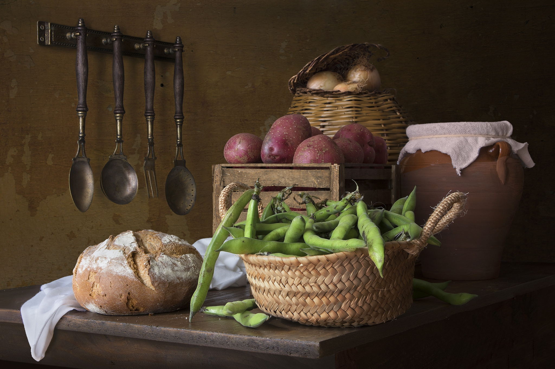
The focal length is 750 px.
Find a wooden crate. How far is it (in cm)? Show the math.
Position in the image: (310, 178)
Edge pixels: (213, 183), (398, 180)
Size in the image = √((398 - 213)² + (183 - 180)²) = 185 px
Real size ≈ 28.9 cm
Depth = focal length · real size / size in the image = 750 · 28.9 / 185 = 117.2 cm
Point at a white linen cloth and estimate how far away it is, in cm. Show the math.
Position in the image: (66, 299)
Edge pixels: (22, 319), (242, 262)
Size in the image = √((242 - 22)² + (319 - 262)²) = 227 px
Real size ≈ 30.7 cm
Depth = focal length · real size / size in the image = 750 · 30.7 / 227 = 101.4 cm
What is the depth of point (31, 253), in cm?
153.2
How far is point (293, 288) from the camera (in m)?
0.89
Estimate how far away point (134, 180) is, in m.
1.59
